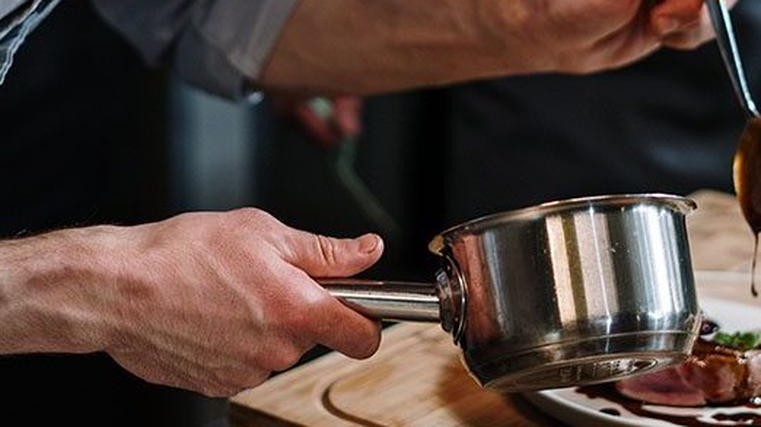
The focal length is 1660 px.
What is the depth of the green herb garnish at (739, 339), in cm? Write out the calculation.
Endpoints: (713, 339), (759, 341)
Real size ~ 3.9 cm
Apparent size = sqrt((759 - 713)**2 + (341 - 339)**2) = 46 px
Depth = focal length * real size / apparent size = 1660 * 3.9 / 46 = 140.7 cm
